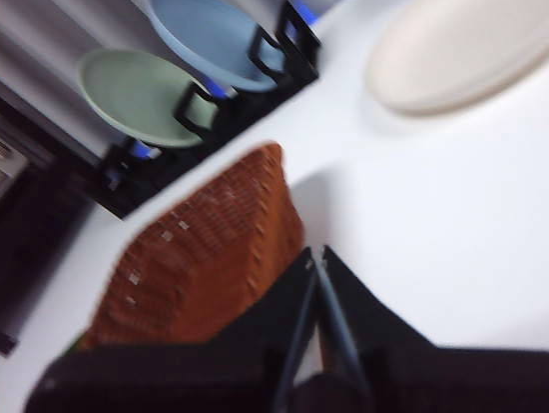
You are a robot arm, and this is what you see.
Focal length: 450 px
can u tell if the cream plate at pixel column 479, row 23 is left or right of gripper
right
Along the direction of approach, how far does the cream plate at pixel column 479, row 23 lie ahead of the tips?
326 millimeters
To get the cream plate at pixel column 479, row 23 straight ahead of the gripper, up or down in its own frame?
up
